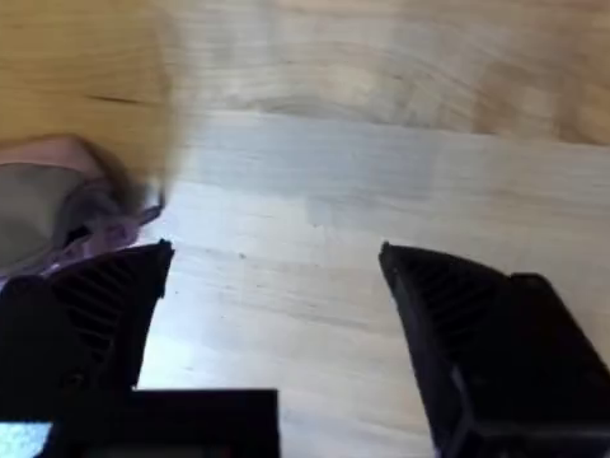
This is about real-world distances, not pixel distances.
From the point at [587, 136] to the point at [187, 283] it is 24.0 centimetres.
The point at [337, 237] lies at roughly 26.9 centimetres from the camera.
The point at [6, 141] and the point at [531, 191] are 29.7 centimetres apart.
